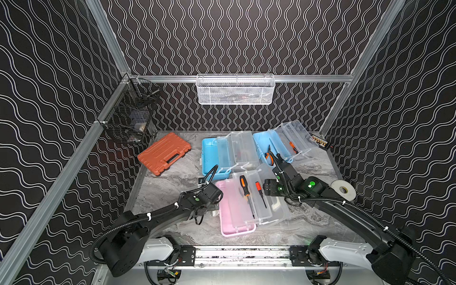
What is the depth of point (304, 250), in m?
0.76
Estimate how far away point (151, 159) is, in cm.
101.9
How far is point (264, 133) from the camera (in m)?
1.12
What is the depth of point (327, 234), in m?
0.82
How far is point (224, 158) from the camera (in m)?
1.07
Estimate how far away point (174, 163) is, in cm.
104.7
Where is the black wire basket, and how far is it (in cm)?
(130, 113), 92.2 cm
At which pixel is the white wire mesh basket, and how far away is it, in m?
(228, 89), 0.612 m
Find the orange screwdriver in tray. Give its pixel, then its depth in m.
(290, 143), 1.032 m
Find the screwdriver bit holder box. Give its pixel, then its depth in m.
(322, 143), 1.136 m
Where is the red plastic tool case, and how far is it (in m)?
(158, 157), 1.028 m
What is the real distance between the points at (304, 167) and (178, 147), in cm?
76.1
